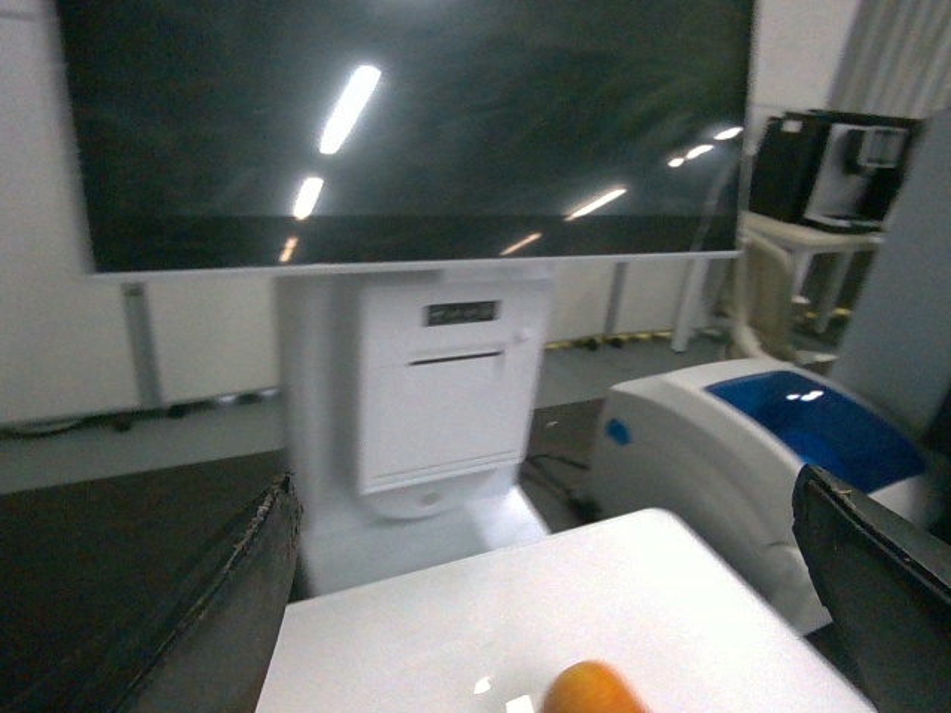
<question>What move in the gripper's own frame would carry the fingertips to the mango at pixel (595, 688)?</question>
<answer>Right by 4.3 cm, down by 21.4 cm, forward by 9.7 cm</answer>
